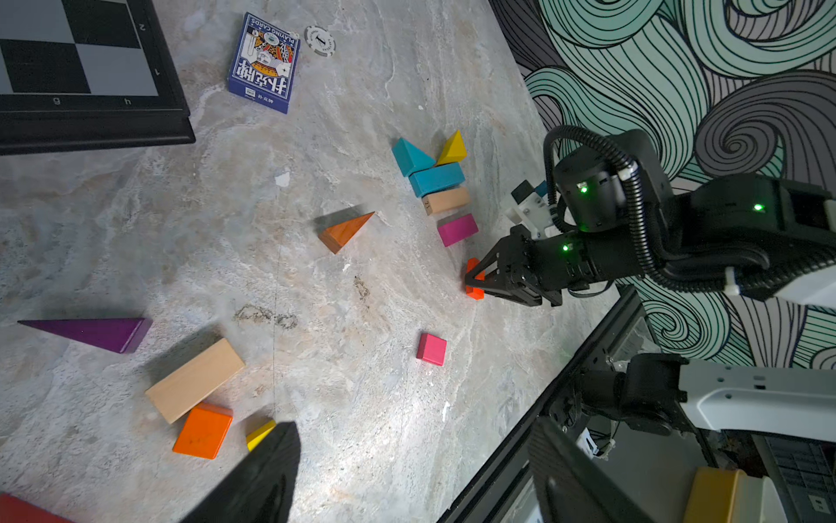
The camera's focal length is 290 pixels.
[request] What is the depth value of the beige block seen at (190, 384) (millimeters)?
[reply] about 222 mm
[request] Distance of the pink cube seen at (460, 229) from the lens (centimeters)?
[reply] about 42.1 cm
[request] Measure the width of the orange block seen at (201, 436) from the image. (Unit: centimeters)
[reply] about 2.9 cm
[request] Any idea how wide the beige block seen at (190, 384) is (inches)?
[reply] about 1.1 in
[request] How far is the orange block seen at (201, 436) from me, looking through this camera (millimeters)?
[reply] about 219 mm
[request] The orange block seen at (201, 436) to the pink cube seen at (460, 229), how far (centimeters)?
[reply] about 34.7 cm
